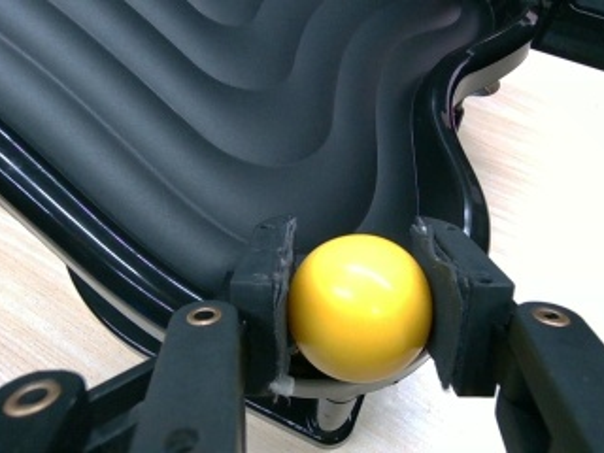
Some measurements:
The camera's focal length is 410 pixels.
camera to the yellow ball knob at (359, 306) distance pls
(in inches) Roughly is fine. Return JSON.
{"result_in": 3}
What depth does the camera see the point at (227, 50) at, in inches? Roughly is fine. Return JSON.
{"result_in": 6}
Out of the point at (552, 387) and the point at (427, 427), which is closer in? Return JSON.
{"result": "point at (552, 387)"}
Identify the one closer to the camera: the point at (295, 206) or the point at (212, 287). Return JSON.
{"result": "point at (212, 287)"}
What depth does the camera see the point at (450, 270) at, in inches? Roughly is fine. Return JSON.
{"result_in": 3}
